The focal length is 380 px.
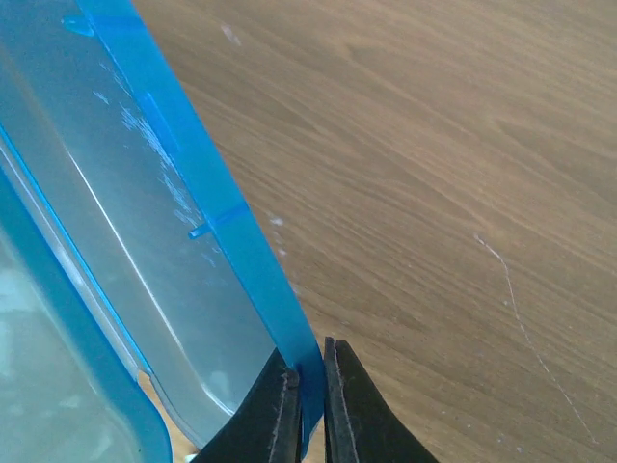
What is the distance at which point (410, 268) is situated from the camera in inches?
8.09

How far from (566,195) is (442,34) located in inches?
5.36

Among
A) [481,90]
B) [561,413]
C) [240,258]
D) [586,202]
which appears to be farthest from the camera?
[481,90]

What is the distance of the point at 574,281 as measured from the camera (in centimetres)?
20.8

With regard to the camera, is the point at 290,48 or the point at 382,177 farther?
the point at 290,48

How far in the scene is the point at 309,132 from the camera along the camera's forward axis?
9.02 inches

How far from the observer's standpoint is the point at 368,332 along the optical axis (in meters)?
0.194

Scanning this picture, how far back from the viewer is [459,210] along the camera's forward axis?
21.8cm

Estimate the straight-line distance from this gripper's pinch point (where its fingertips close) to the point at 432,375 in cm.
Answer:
11.8

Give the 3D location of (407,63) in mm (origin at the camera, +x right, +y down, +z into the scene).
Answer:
(65, -113, 250)

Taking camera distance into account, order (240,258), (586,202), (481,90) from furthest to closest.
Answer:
(481,90) → (586,202) → (240,258)

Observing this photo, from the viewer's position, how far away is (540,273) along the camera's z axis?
0.209 meters

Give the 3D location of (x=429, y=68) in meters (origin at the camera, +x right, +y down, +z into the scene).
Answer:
(0.080, -0.110, 0.250)

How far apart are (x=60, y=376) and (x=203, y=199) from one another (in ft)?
0.461

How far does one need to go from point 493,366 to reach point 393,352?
2.04 inches

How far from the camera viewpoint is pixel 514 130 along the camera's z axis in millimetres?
238

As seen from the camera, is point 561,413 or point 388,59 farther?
point 388,59

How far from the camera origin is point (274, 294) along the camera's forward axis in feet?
0.249

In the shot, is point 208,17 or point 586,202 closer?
point 586,202

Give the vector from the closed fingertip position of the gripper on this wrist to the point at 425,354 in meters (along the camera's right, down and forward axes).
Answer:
(0.058, 0.029, 0.096)

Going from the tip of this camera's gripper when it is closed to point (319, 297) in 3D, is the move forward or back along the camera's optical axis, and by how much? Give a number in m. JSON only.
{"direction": "forward", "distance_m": 0.102}

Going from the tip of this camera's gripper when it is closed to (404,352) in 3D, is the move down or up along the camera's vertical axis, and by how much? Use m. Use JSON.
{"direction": "down", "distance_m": 0.028}

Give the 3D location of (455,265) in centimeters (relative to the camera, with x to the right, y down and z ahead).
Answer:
(8.0, 1.8, 20.7)

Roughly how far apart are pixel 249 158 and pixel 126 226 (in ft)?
0.320

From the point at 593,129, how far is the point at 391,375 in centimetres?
20.6

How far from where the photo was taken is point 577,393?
0.190m

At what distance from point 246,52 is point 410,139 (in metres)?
0.121
